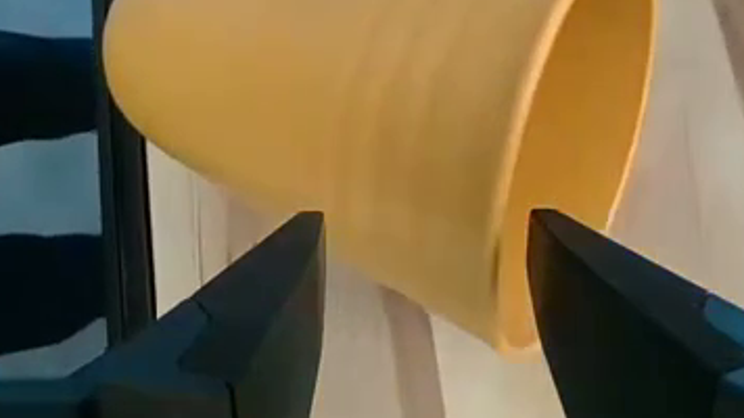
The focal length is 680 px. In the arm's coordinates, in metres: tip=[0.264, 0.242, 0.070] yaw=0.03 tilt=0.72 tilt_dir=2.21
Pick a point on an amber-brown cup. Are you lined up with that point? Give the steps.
Amber-brown cup: pixel (358, 122)
Where the gripper would land if it went straight down: (539, 250)
Error right in the picture ≈ -0.013 m
Error up in the picture ≈ 0.020 m
Picture right, in the arm's axes = (cos(yaw), sin(yaw)) = (cos(0.03), sin(0.03)) = (1.000, 0.030)
Picture up, in the arm's axes = (-sin(yaw), cos(yaw)) = (-0.030, 1.000)
Move = error right × picture right + error up × picture up = -0.013 × (1.000, 0.030) + 0.020 × (-0.030, 1.000) = (-0.014, 0.020) m
Target = tip + move = (0.264, 0.242) + (-0.014, 0.020) = (0.250, 0.262) m
Distance to move = √((-0.014)² + 0.020²) = 0.024 m
Lined up (within 0.02 m)? 0.024 ≥ 0.02, so no
